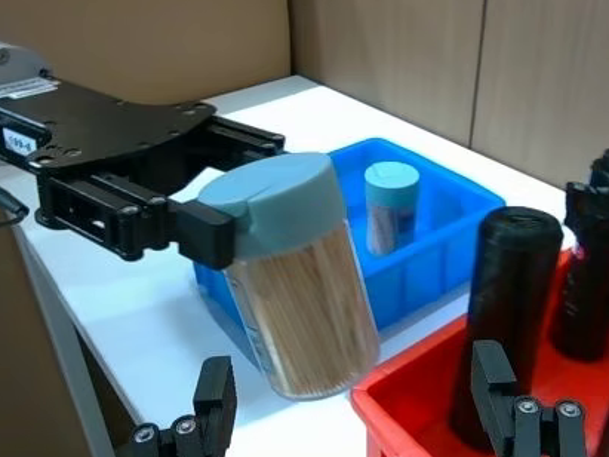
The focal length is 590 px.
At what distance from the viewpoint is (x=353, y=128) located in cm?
80.9

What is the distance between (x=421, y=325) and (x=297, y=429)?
139 mm

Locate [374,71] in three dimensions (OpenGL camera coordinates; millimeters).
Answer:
(102, 230, -838)

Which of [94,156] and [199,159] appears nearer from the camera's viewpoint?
[94,156]

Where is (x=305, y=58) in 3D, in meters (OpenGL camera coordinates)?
(0.003, 0.284, -0.960)

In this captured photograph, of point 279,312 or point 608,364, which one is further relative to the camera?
point 608,364

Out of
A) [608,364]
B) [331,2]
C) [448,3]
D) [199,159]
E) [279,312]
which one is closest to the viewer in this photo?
[279,312]

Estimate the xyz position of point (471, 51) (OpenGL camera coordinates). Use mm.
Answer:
(203, 214, -681)

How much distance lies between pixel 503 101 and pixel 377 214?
267 mm

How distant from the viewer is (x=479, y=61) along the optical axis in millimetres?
679

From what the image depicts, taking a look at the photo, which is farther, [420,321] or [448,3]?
[448,3]

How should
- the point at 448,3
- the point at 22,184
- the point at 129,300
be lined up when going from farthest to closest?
the point at 22,184 > the point at 448,3 > the point at 129,300

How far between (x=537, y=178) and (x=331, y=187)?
21.53 inches

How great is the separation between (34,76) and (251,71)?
0.69 metres

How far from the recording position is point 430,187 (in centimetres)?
55.8

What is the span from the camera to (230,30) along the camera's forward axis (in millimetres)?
887

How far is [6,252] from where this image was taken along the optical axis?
2.636ft

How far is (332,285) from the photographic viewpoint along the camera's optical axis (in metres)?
0.20

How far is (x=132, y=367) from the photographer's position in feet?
1.50

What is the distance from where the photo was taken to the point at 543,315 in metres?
0.32

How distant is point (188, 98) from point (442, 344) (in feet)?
2.15

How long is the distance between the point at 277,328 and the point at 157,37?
28.39 inches

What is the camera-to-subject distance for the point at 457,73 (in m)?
0.71
